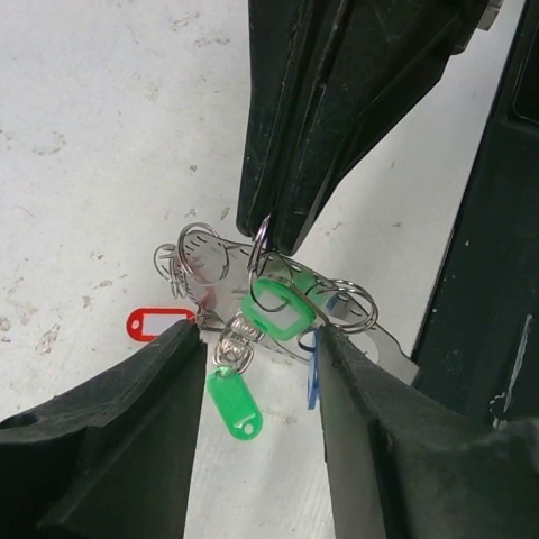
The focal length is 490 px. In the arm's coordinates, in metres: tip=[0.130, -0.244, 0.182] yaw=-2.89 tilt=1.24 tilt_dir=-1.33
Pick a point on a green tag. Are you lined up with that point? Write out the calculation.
Green tag: at (228, 390)
Spot straight below the gripper: (256, 333)
Gap right in the image ~ -0.019 m
Gap up in the image ~ 0.003 m
Image right, in the arm's axes = (cos(yaw), sin(yaw)) = (cos(-2.89), sin(-2.89)) = (-0.969, -0.249)
Image up, in the arm's axes = (-sin(yaw), cos(yaw)) = (0.249, -0.969)
Move = gap right * image right + gap up * image up = -0.019 * (-0.969, -0.249) + 0.003 * (0.249, -0.969) = (0.019, 0.002) m
Goal = tip + move = (0.130, -0.244) + (0.019, 0.002) = (0.149, -0.242) m
Length of the move = sqrt(0.019**2 + 0.002**2) = 0.019 m
Lined up (within 0.02 m)? 0.019 < 0.02, so yes
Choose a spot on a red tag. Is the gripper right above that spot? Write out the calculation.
Red tag: at (152, 319)
Spot straight below the gripper: (256, 333)
Gap right in the image ~ -0.072 m
Gap up in the image ~ 0.049 m
Image right, in the arm's axes = (cos(yaw), sin(yaw)) = (cos(-2.89), sin(-2.89)) = (-0.969, -0.249)
Image up, in the arm's axes = (-sin(yaw), cos(yaw)) = (0.249, -0.969)
Move = gap right * image right + gap up * image up = -0.072 * (-0.969, -0.249) + 0.049 * (0.249, -0.969) = (0.082, -0.030) m
Goal = tip + move = (0.130, -0.244) + (0.082, -0.030) = (0.212, -0.274) m
Length of the move = sqrt(0.082**2 + (-0.030)**2) = 0.087 m
Lined up (within 0.02 m)? 0.087 >= 0.02, so no
